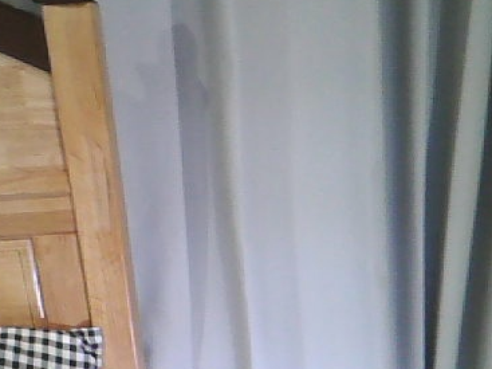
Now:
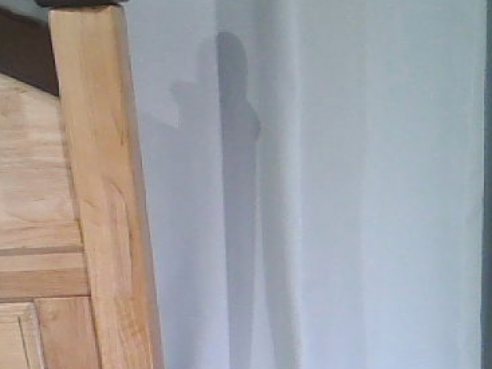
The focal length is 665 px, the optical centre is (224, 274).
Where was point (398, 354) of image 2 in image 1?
[323, 281]
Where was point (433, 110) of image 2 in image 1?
[343, 85]
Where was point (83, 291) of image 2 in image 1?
[71, 229]
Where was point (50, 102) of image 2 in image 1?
[43, 77]
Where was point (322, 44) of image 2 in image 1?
[254, 33]
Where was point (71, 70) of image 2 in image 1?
[60, 51]
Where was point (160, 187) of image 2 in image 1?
[129, 149]
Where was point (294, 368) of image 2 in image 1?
[240, 291]
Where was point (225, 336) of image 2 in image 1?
[185, 271]
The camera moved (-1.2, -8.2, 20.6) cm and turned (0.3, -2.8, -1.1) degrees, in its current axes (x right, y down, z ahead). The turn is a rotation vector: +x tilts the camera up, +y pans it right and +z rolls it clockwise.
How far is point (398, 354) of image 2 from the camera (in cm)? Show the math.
Match in image 1: (323, 281)
Lens distortion: small
Without the rotation = (323, 281) rotated by (-0.3, 2.8, 1.1) degrees = (356, 287)
Parallax in y = 287 − 354 = -67 px
Pixels from centre = 287 − 274 = 13 px
Depth = (focal length × move down − pixels from centre × move ahead) ÷ parallax = (665 × (-8.2) − 13 × 20.6) ÷ (-67) = (-5453 − 267.8) ÷ (-67) = -5720.8 ÷ (-67) = 85.4 cm
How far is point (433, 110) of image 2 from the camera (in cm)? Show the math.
Match in image 1: (343, 85)
Lens distortion: small
Without the rotation = (343, 85) rotated by (-0.3, 2.8, 1.1) degrees = (380, 90)
Parallax in x = 380 − 433 = -53 px
Pixels from centre = 380 − 224 = 156 px
Depth = (focal length × move right − pixels from centre × move ahead) ÷ parallax = (665 × (-1.2) − 156 × 20.6) ÷ (-53) = (-798 − 3213.6) ÷ (-53) = -4011.6 ÷ (-53) = 75.7 cm
